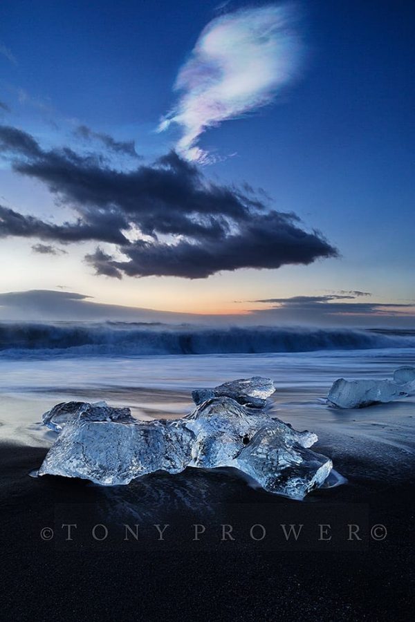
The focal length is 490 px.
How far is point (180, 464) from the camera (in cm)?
208.3
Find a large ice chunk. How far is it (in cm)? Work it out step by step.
Position in the image: (190, 448)
Edges: (53, 444), (331, 463)
Apparent span = √((331 - 53)² + (463 - 444)²) = 279 px
Physical span ≈ 115.0 cm
Distance = focal length · physical span / apparent span = 490 · 115.0 / 279 = 202.0 cm
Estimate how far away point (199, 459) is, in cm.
214.2
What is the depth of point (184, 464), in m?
2.10
